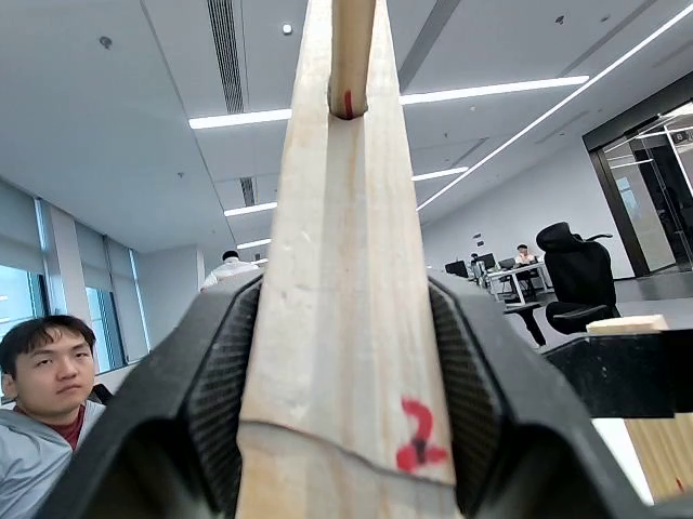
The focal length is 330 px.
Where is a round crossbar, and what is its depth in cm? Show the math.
Location: (352, 55)
Opposite edges: (332, 58), (368, 60)
Size in the image = √((368 − 332)² + (60 − 58)²) = 36 px
Physical size ≈ 1.0 cm
Depth = focal length × physical size ÷ size in the image = 330 × 1.0 ÷ 36 = 9.2 cm
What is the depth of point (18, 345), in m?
0.737
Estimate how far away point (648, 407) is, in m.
0.117
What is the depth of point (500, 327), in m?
0.062
